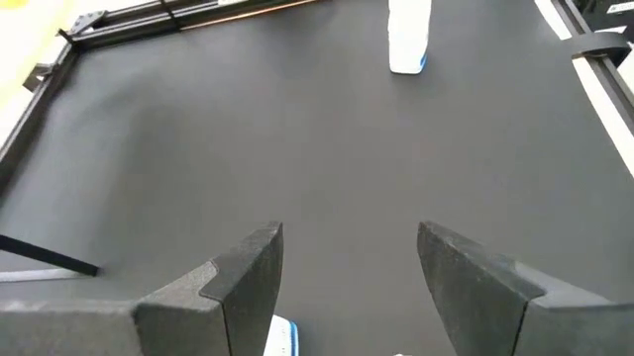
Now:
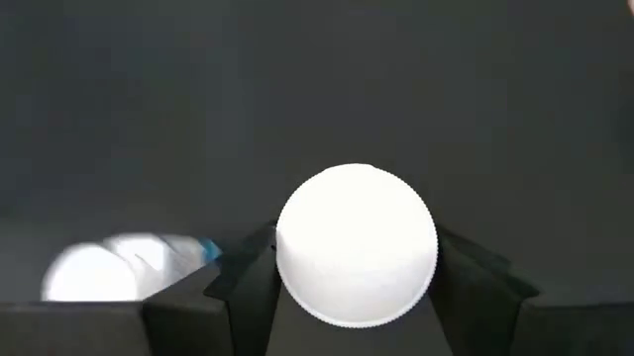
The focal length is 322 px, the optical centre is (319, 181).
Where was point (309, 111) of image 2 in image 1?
[375, 223]
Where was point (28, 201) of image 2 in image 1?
[140, 275]
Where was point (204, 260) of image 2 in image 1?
[291, 339]
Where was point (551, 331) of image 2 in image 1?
on the gripper
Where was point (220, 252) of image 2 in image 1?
[298, 334]
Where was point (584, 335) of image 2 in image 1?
on the gripper
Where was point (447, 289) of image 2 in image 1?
on the gripper
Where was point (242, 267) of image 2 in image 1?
on the gripper
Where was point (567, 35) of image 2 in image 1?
[576, 180]
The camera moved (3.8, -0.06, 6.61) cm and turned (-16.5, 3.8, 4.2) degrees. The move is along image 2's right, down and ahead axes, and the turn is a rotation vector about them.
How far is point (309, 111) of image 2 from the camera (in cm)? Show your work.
In image 1: (375, 223)
Lens distortion: small
Corrected for the turn = (375, 223) rotated by (16.5, -3.8, -4.2) degrees = (353, 126)
Shift in x = 353 − 309 = 44 px
Pixels from centre = 353 − 319 = 34 px
Depth = (focal length × move right − pixels from centre × move ahead) / shift = (322 × 3.8 − 34 × 6.61) / 44 = (1223.6 − 224.74) / 44 = 998.86 / 44 = 22.7 cm
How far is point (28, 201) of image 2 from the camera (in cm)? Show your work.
In image 1: (140, 275)
Lens distortion: small
Corrected for the turn = (140, 275) rotated by (16.5, -3.8, -4.2) degrees = (124, 195)
Shift in x = 124 − 28 = 96 px
Pixels from centre = 124 − 319 = -195 px
Depth = (focal length × move right − pixels from centre × move ahead) / shift = (322 × 3.8 − (-195) × 6.61) / 96 = (1223.6 − (-1288.95)) / 96 = 2512.55 / 96 = 26.2 cm
